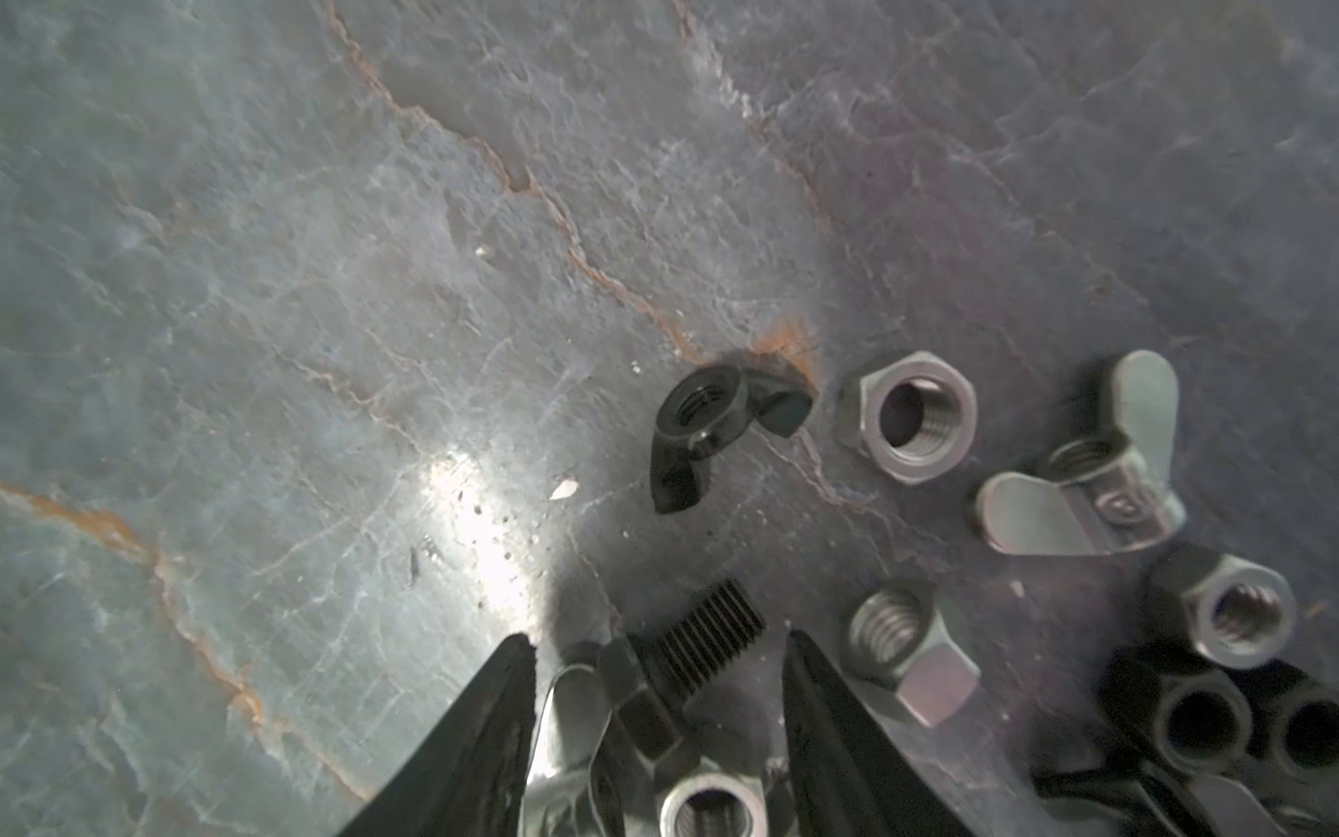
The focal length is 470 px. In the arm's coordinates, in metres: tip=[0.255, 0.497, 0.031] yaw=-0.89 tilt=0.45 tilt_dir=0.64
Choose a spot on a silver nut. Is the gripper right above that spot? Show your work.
Silver nut: at (923, 451)
Where the gripper would land: (661, 672)
Error right in the image: about 0.057 m
Error up in the image: about 0.042 m
Image right, in the arm's axes = (cos(yaw), sin(yaw)) = (cos(-0.89), sin(-0.89)) = (0.629, -0.777)
Image up, in the arm's axes = (-sin(yaw), cos(yaw)) = (0.777, 0.629)
Move = error right * image right + error up * image up = 0.057 * (0.629, -0.777) + 0.042 * (0.777, 0.629) = (0.068, -0.018) m
Target = tip + move = (0.255, 0.497) + (0.068, -0.018) = (0.323, 0.479) m
Length of the move = sqrt(0.068^2 + (-0.018)^2) = 0.070 m
Lined up (within 0.02 m)? 0.070 >= 0.02, so no
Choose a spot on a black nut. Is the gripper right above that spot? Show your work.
Black nut: at (1174, 702)
Where the gripper would land: (661, 672)
Error right in the image: about 0.109 m
Error up in the image: about -0.008 m
Image right, in the arm's axes = (cos(yaw), sin(yaw)) = (cos(-0.89), sin(-0.89)) = (0.629, -0.777)
Image up, in the arm's axes = (-sin(yaw), cos(yaw)) = (0.777, 0.629)
Move = error right * image right + error up * image up = 0.109 * (0.629, -0.777) + (-0.008) * (0.777, 0.629) = (0.062, -0.090) m
Target = tip + move = (0.255, 0.497) + (0.062, -0.090) = (0.317, 0.407) m
Length of the move = sqrt(0.062^2 + (-0.090)^2) = 0.109 m
Lined up (within 0.02 m)? 0.109 >= 0.02, so no
